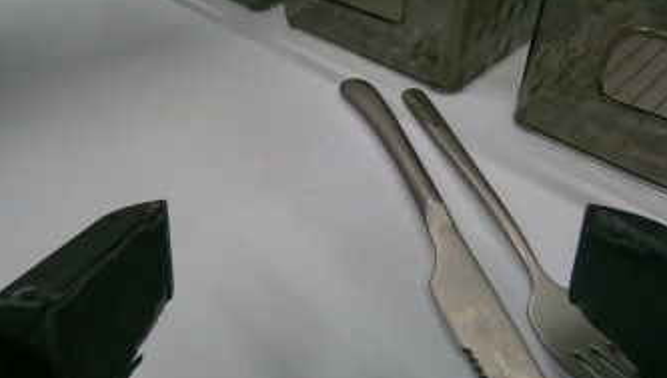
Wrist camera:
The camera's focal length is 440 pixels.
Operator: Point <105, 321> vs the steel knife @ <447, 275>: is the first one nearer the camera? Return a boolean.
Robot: True
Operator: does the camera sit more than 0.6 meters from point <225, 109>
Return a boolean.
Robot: False
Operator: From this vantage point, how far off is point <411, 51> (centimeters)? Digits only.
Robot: 24.0
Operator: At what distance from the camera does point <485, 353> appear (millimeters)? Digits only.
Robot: 139
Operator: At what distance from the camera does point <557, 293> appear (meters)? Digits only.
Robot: 0.151
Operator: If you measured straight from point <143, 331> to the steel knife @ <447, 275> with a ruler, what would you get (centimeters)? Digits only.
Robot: 11.3
